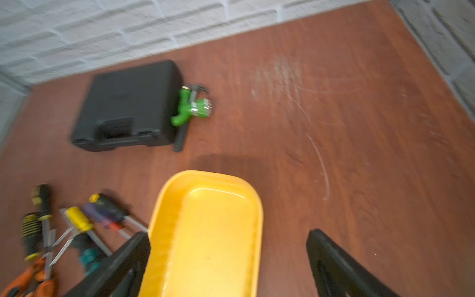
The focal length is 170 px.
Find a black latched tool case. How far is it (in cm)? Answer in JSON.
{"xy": [131, 103], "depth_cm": 35.7}
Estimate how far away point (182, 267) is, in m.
0.277
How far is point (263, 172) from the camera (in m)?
0.317
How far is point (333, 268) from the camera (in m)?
0.071
